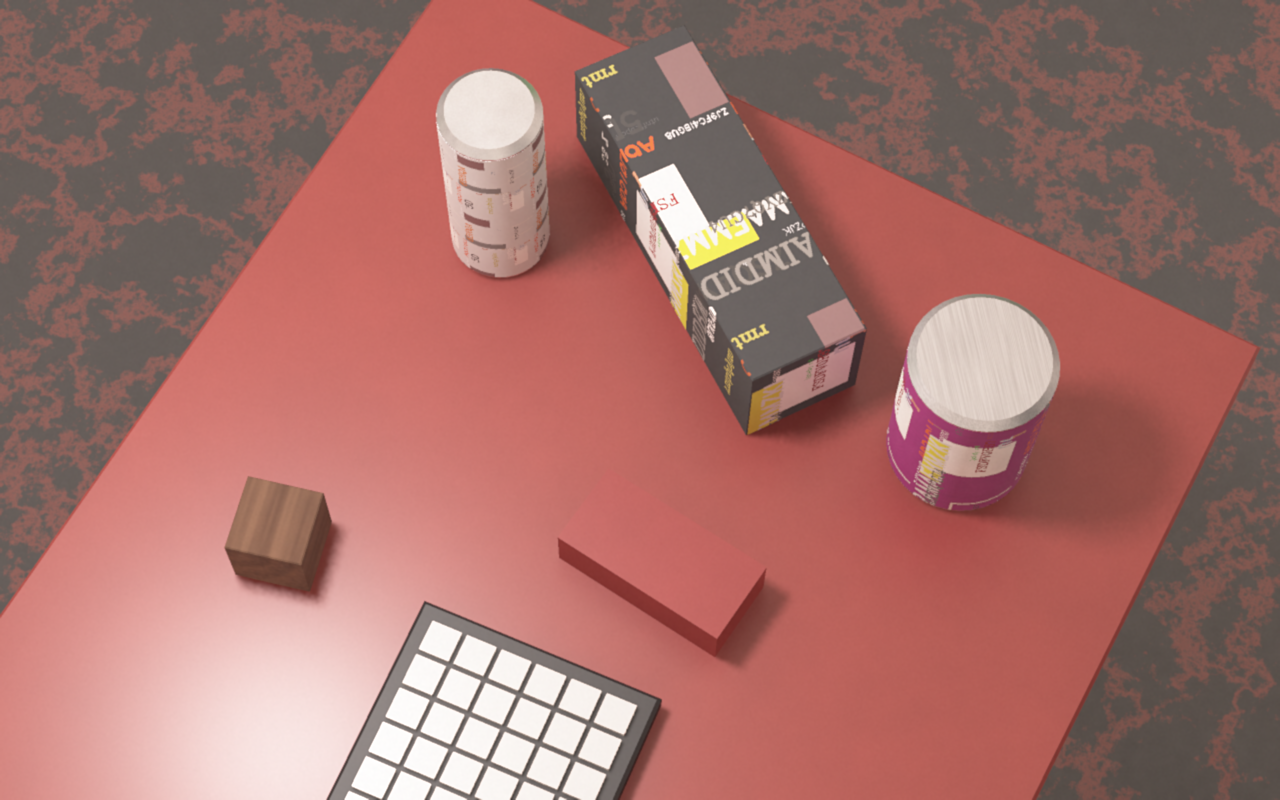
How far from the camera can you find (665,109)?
4.197ft

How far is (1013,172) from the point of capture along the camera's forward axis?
89.04 inches

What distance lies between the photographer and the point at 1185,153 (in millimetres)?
2272

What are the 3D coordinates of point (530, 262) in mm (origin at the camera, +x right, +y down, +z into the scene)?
(-59, -74, 1307)

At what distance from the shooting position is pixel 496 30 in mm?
1381

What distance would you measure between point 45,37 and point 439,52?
3.456 feet

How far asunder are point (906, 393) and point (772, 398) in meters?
0.085

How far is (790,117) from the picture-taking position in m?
2.284

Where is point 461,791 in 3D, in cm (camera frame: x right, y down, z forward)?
(-8.7, 19.0, 118.3)

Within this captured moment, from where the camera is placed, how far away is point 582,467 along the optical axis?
1.270 metres

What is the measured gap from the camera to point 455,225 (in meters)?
1.281

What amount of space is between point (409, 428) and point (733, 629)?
0.662ft

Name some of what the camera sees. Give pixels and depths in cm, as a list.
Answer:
- cube [278,533]: 121.1 cm

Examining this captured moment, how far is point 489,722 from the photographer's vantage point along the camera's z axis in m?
1.198

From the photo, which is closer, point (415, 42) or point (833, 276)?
point (833, 276)

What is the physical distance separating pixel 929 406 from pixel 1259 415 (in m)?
1.074
